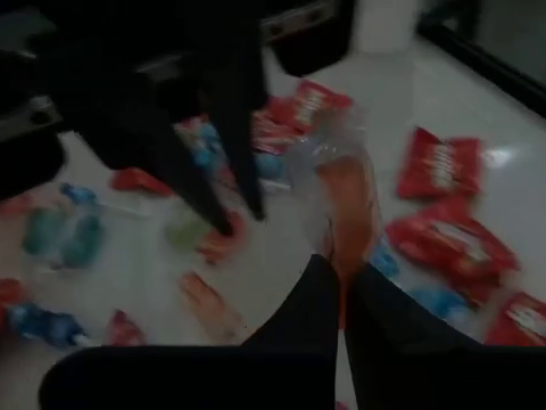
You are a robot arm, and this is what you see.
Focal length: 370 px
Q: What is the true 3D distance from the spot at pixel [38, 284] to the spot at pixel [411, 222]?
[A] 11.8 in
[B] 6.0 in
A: A
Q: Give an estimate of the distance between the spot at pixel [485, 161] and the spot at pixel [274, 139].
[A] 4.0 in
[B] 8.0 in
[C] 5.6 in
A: B
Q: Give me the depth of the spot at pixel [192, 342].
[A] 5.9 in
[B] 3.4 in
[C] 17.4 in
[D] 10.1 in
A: D
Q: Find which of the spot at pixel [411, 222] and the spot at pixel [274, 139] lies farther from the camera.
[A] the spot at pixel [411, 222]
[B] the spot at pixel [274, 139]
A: B
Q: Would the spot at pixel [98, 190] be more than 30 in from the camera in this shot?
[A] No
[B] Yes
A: A
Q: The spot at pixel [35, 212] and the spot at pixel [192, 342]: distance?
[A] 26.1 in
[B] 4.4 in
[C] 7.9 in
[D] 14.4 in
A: C
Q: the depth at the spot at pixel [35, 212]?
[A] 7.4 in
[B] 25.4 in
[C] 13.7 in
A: C
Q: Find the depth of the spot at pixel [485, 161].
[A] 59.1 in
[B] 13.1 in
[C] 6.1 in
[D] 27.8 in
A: B
